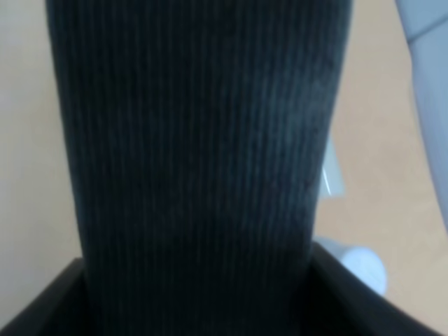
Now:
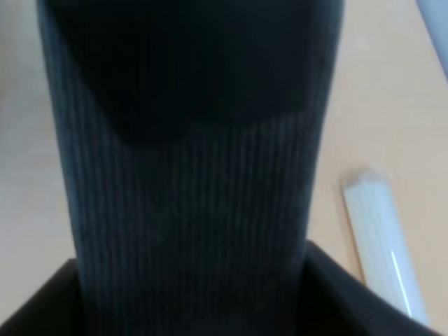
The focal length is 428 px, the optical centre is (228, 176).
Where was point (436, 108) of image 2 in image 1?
out of view
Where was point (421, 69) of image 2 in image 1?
out of view
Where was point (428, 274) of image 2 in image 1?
[342, 143]
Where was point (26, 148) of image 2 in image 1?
out of view
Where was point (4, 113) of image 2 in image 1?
out of view
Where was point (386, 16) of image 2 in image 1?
out of view
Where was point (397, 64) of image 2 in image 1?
out of view
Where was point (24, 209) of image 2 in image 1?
out of view
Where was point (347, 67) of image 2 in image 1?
out of view
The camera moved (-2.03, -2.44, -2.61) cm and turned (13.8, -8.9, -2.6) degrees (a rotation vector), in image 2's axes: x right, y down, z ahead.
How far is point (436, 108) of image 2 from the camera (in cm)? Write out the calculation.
Same point in image 1: out of view, so can't triangulate
Estimated depth ≈ 57.5 cm
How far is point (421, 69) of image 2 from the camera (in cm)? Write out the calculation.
Same point in image 1: out of view, so can't triangulate
Estimated depth ≈ 59.6 cm
